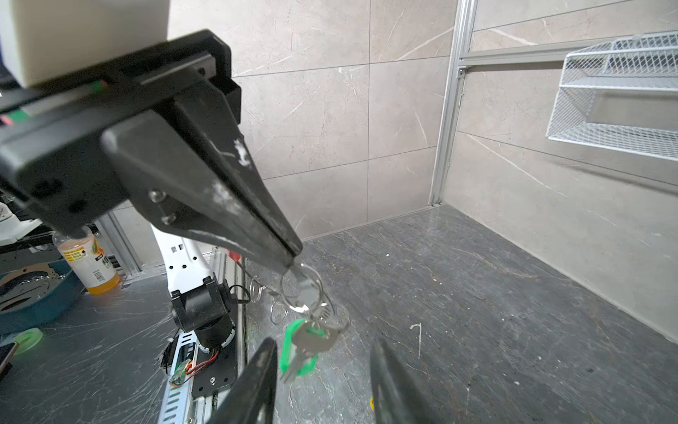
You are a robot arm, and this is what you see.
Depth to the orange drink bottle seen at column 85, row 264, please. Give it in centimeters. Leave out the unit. 57.2
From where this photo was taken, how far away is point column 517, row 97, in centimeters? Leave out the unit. 59.9
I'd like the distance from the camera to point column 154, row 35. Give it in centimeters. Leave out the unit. 9.7
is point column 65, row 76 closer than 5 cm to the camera No.
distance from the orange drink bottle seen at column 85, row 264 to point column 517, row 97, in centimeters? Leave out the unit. 113.1
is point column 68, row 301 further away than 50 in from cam No.
